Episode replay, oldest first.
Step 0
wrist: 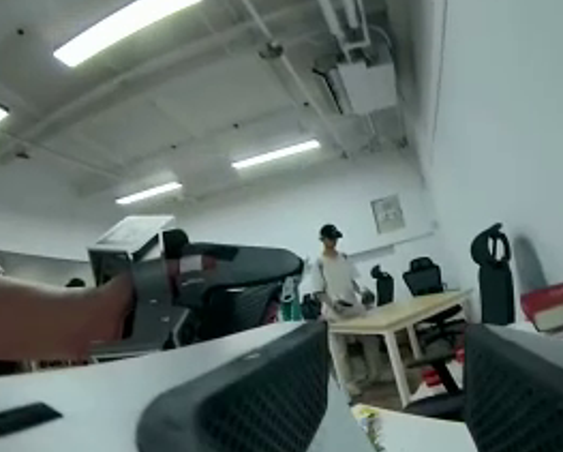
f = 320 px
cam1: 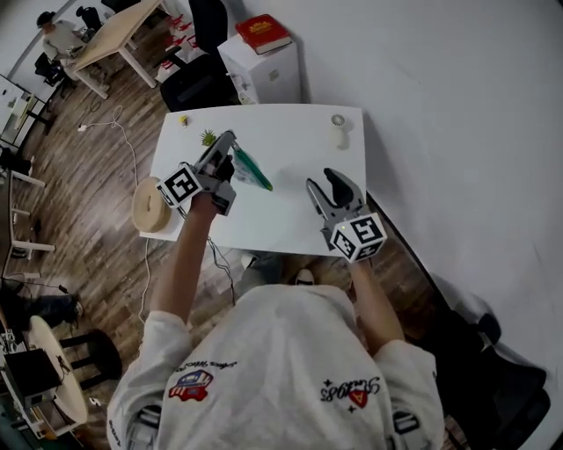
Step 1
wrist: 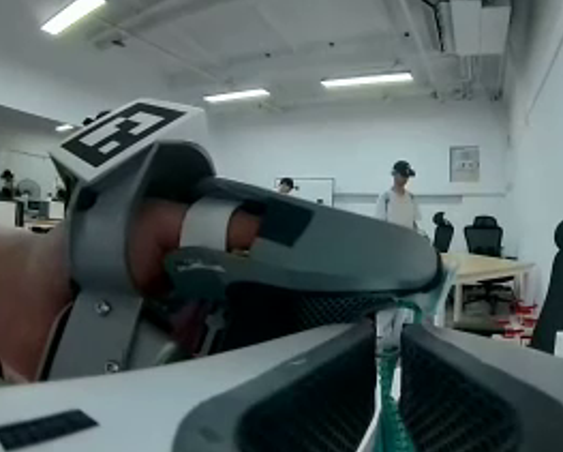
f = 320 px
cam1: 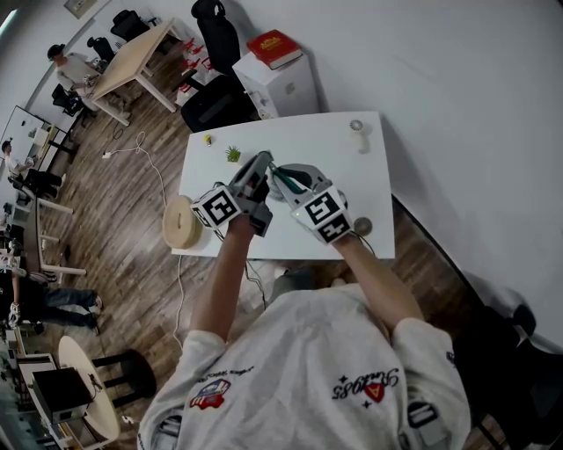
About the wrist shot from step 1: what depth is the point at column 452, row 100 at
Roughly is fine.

416 cm from the camera.

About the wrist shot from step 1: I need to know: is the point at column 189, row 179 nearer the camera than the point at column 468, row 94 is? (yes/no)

yes

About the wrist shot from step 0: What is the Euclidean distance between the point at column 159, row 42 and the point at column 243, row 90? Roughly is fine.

I'd say 110 cm.

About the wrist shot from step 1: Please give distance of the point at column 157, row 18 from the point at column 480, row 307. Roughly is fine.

Roughly 529 cm.

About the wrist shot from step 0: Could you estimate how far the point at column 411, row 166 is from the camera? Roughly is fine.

Estimated at 478 cm.

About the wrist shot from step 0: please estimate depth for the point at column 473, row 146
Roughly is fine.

It's 140 cm away.

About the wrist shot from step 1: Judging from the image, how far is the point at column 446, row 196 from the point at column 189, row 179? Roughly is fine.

Estimated: 490 cm.

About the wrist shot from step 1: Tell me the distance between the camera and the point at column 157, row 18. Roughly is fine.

368 cm, roughly.

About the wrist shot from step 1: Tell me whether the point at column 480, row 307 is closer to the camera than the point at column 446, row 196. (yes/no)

yes

